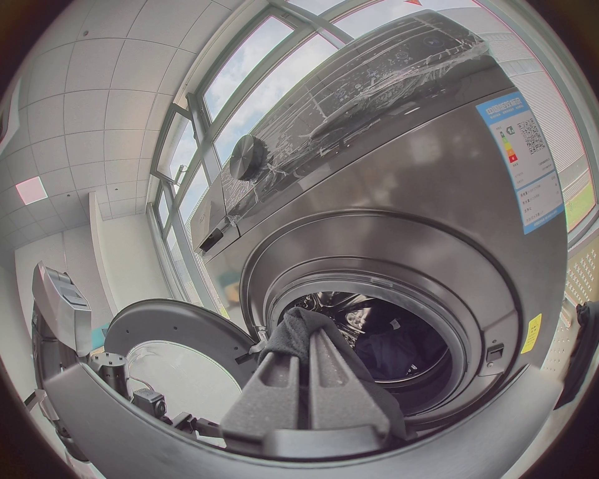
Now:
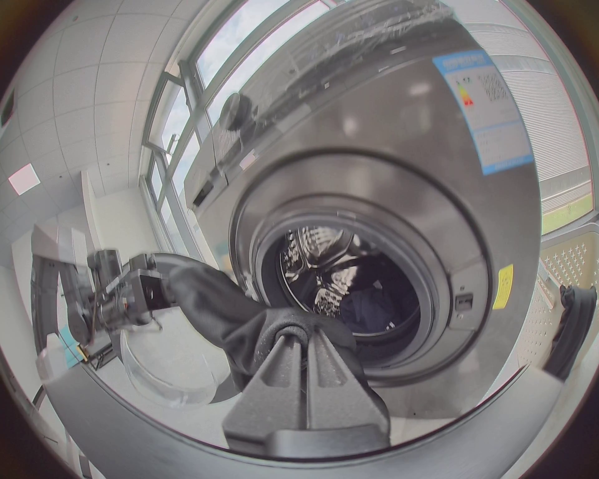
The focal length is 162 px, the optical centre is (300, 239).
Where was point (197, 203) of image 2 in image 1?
[204, 248]
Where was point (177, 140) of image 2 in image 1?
[185, 171]
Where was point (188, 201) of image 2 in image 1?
[196, 245]
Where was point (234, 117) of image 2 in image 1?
[247, 166]
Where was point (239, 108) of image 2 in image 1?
[253, 156]
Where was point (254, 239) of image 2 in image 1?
[269, 295]
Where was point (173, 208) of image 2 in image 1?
[178, 237]
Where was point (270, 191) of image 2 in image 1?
[288, 248]
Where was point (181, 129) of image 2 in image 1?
[188, 160]
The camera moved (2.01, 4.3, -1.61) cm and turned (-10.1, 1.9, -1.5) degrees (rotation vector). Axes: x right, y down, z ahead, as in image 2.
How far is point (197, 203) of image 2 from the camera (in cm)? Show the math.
Match in image 1: (204, 248)
Lens distortion: too large to triangulate
Depth ≈ 34.1 cm
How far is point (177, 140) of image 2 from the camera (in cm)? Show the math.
Match in image 1: (185, 171)
Lens distortion: too large to triangulate
Depth ≈ 160.8 cm
